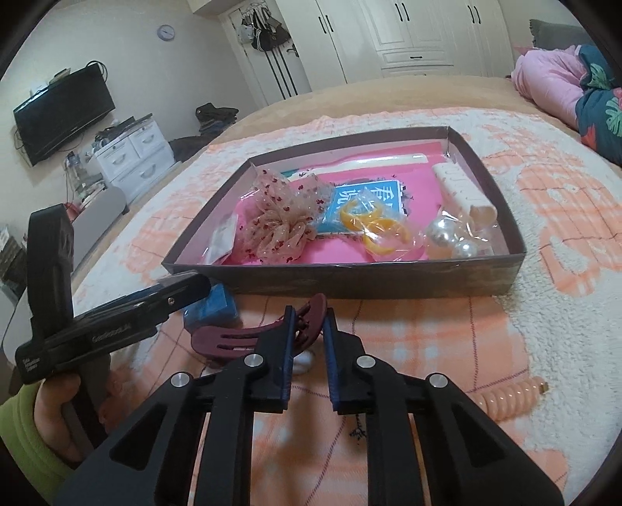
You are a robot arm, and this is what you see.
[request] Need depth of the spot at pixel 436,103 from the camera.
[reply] ~0.475 metres
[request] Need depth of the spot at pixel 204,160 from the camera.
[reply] ~0.626 metres
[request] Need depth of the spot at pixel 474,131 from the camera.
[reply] ~0.284 metres
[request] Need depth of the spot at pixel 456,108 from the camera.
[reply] ~0.403 metres
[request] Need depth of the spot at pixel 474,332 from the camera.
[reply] ~0.113 metres
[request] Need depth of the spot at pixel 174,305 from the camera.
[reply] ~0.145 metres
